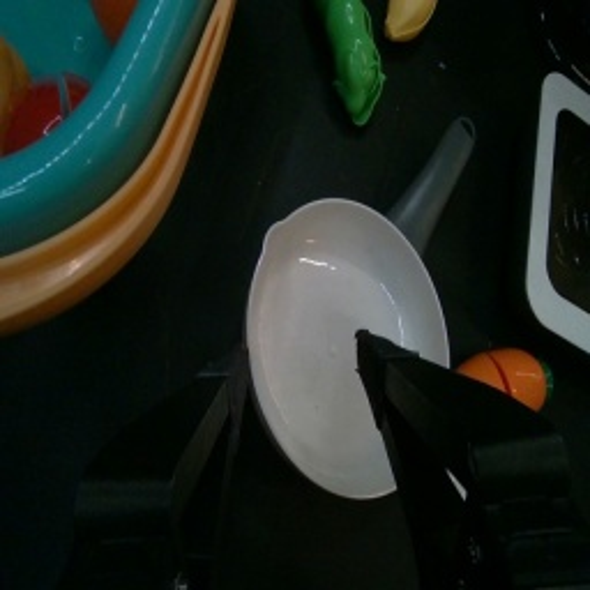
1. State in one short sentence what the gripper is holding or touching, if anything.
The gripper's open fingers are on either side of the white pan's rim, but it doesn't look firmly held.
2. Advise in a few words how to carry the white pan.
Hold its grey handle, keep level
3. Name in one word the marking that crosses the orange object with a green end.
Stripe
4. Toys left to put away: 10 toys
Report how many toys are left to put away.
There are 10 toys left to put away.
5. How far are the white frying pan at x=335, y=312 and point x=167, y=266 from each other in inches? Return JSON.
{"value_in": 4.2}
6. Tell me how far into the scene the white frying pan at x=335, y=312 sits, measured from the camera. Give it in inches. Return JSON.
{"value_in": 9.0}
